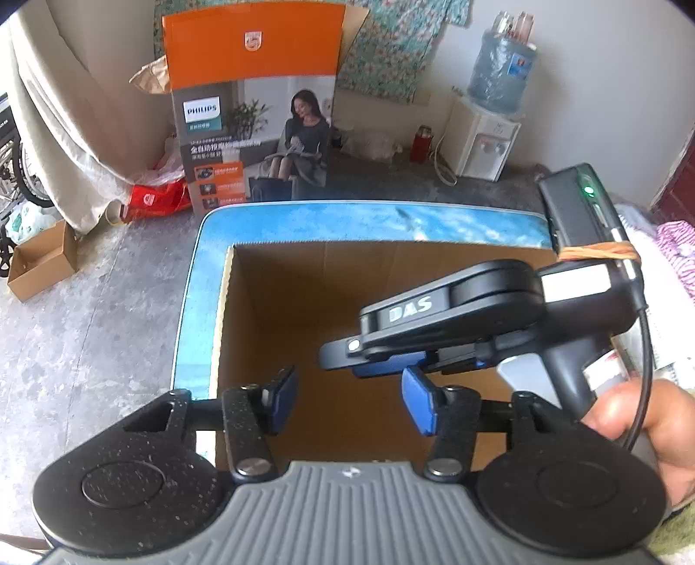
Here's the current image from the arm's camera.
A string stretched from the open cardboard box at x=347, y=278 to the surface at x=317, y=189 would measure 82.0 cm.
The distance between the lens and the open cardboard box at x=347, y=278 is 27.5 cm.
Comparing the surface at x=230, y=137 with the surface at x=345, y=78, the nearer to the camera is the surface at x=230, y=137.
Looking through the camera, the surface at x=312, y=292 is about 28.1 cm away.
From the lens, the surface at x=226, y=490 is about 5.2 cm away.
